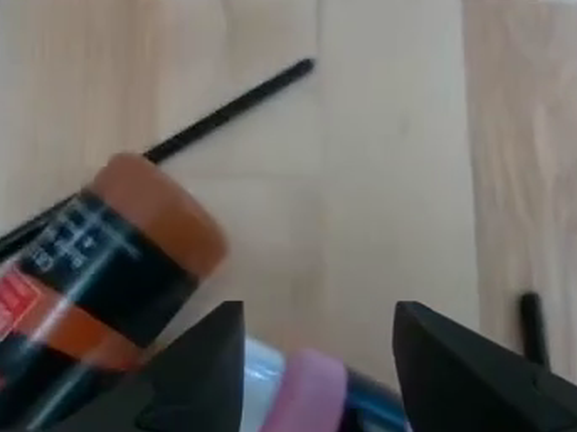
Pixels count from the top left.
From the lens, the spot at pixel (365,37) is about 157 mm away.
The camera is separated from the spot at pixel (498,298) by 152 mm.
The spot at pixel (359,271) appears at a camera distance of 147 mm.
